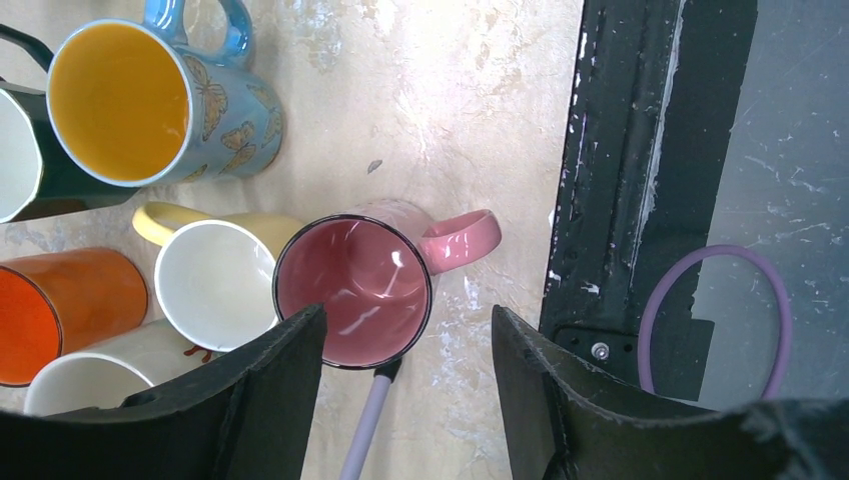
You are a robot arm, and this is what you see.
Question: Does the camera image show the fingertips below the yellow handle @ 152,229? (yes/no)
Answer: Yes.

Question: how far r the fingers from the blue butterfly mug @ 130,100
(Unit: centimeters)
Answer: ~24.7 centimeters.

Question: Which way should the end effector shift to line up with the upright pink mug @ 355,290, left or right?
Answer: Left.

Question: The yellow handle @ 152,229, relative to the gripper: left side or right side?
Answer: Left.

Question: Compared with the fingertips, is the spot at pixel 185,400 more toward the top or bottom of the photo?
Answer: Bottom.

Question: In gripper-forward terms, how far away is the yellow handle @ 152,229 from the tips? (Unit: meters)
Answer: ~0.097 meters.

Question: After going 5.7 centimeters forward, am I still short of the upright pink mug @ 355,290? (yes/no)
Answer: Yes.

